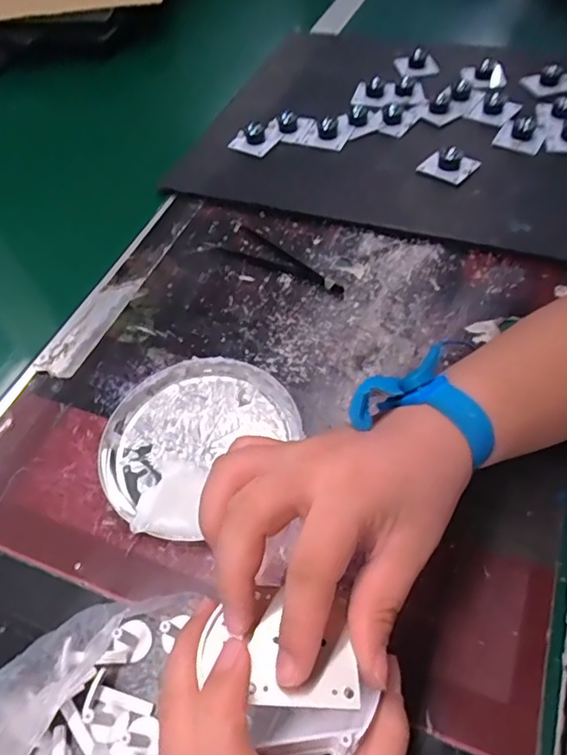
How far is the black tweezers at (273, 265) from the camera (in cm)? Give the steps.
Edge pixels: (213, 244), (343, 294)
Real size across the view ≈ 11.8 cm
Apparent size = √((343 - 213)² + (294 - 244)²) = 139 px
Focal length ≈ 540 px
Depth = focal length × real size / apparent size = 540 × 11.8 / 139 = 45.8 cm
